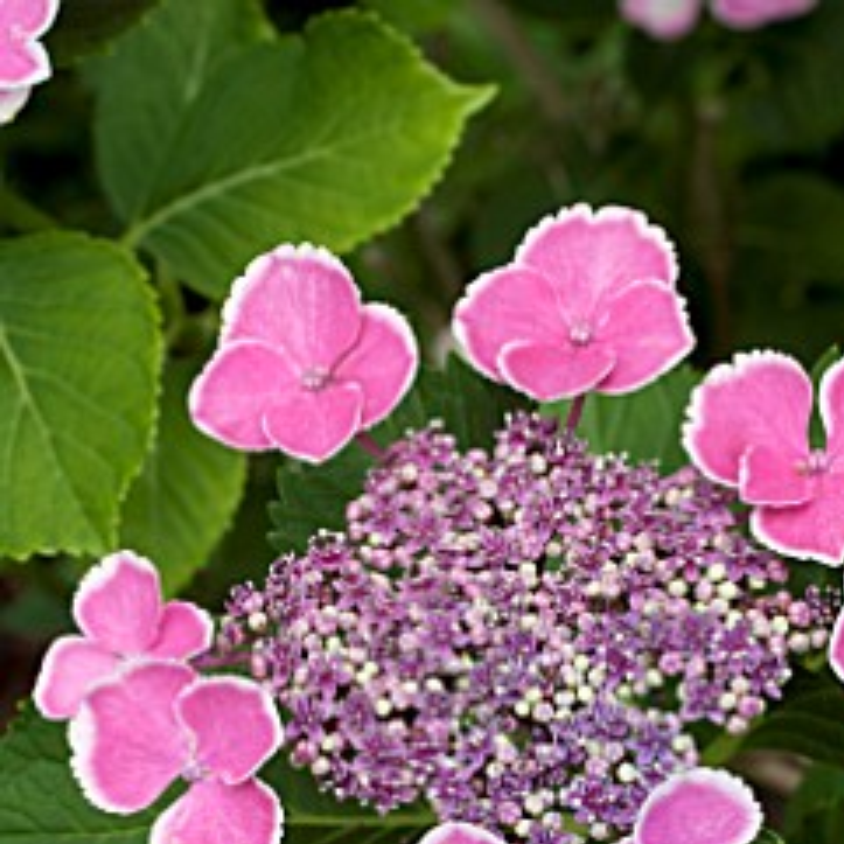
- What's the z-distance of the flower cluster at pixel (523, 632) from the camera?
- 53.4 cm
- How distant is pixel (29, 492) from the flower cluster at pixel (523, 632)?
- 12.2 cm
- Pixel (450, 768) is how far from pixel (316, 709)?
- 2.2 cm
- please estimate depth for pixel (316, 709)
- 53.8 cm
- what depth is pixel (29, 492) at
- 61.8 cm
